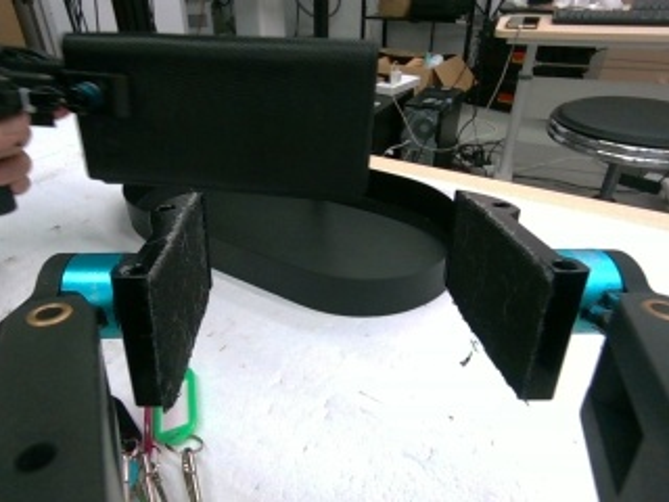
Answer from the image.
Input: Checking: how far is the spot at column 406, row 191 from my camera right now?
Output: 15.3 inches.
Input: Using depth, how far is the tray at column 341, row 260 from the spot at column 406, row 191?
Output: 3.7 inches.
Input: How far back from the lens is the spot at column 613, row 40?
Output: 45.8 inches.
